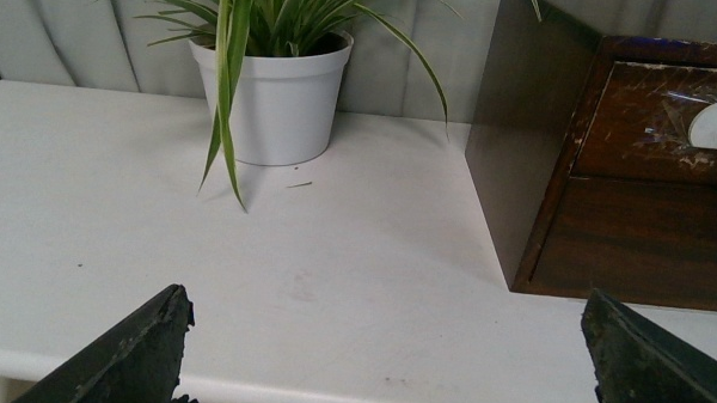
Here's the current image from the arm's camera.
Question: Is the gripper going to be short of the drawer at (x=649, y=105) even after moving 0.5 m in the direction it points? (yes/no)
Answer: No

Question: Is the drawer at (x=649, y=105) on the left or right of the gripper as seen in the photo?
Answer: Right

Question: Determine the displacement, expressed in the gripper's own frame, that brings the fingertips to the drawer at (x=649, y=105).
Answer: Right: 0.194 m; down: 0.022 m; forward: 0.222 m

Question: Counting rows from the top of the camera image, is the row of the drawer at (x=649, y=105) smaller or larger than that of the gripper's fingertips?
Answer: Smaller

